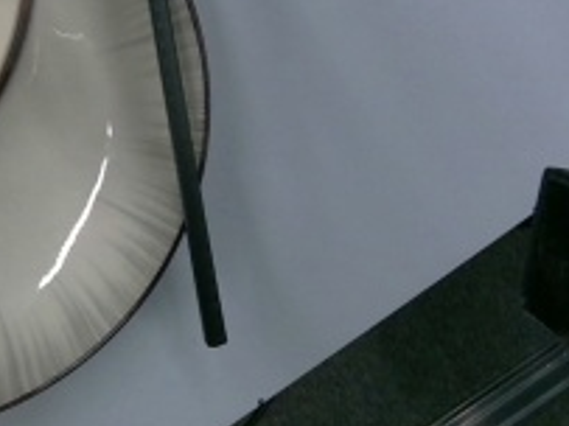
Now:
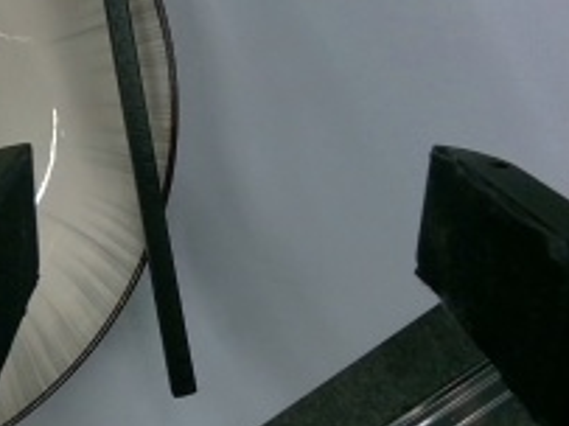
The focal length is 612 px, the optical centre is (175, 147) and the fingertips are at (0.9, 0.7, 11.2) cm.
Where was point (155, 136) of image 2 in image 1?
[191, 126]
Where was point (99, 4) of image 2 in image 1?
[146, 17]
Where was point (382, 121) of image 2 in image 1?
[384, 119]
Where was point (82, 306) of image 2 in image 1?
[130, 273]
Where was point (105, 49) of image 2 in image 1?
[150, 53]
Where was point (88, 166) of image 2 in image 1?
[134, 156]
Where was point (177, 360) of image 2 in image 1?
[210, 312]
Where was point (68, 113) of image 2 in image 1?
[119, 111]
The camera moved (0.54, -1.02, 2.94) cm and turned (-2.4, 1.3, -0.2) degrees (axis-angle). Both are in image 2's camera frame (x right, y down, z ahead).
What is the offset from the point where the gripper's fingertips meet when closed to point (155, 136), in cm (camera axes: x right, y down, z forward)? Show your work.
Same point in image 1: (191, 126)
Lens distortion: small
With the camera's turn undone = (191, 126) rotated by (2.4, -1.3, 0.2) degrees = (177, 100)
Shift in y = 100 - 136 = -36 px
Pixels from centre = 100 - 147 = -47 px
Depth = (focal length · move down - pixels from centre · move ahead) / shift = (612 · (-1.02) - (-47) · 2.94) / (-36) = (-624.24 - (-138.18)) / (-36) = -486.06 / (-36) = 13.5 cm
Right of the camera = (x - centre x) · depth / focal length = (155 - 175) · 13.5 / 612 = -0.4 cm
Down from the camera = (y - centre y) · depth / focal length = (136 - 147) · 13.5 / 612 = -0.2 cm
From the fingertips = (right, down, depth) - fingertips = (-0.4, -0.2, 13.5) - (0.9, 0.7, 11.2) = (-1.3, -0.9, 2.3) cm
If I closed now, would that point be between the fingertips? no
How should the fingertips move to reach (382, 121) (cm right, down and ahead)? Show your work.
Same point in image 1: (384, 119)
Lens distortion: small
With the camera's turn undone = (384, 119) rotated by (2.4, -1.3, 0.2) degrees = (369, 94)
Shift in y = 94 - 121 = -27 px
Pixels from centre = 94 - 147 = -53 px
Depth = (focal length · move down - pixels from centre · move ahead) / shift = (612 · (-1.02) - (-53) · 2.94) / (-27) = (-624.24 - (-155.82)) / (-27) = -468.42 / (-27) = 17.3 cm
Right of the camera = (x - centre x) · depth / focal length = (382 - 175) · 17.3 / 612 = 5.9 cm
Down from the camera = (y - centre y) · depth / focal length = (121 - 147) · 17.3 / 612 = -0.7 cm
From the fingertips = (right, down, depth) - fingertips = (5.9, -0.7, 17.3) - (0.9, 0.7, 11.2) = (5.0, -1.4, 6.1) cm
If I closed now, would that point be between the fingertips? no
